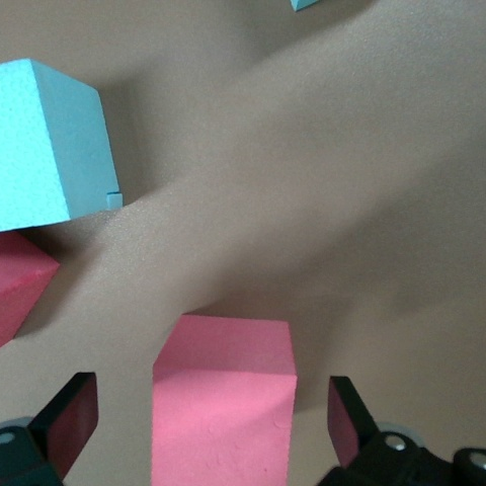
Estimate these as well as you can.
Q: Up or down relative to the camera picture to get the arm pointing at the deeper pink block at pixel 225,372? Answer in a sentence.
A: To point straight at the deeper pink block at pixel 225,372, the robot's hand shifts in its camera picture up.
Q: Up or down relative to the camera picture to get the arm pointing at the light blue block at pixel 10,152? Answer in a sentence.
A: To point straight at the light blue block at pixel 10,152, the robot's hand shifts in its camera picture up.
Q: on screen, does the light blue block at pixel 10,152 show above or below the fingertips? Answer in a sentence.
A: The light blue block at pixel 10,152 appears above the fingertips in the picture.
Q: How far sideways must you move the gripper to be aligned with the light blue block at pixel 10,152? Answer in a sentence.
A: The sideways correction needed to align the end effector with the light blue block at pixel 10,152 is 74 millimeters to the left.
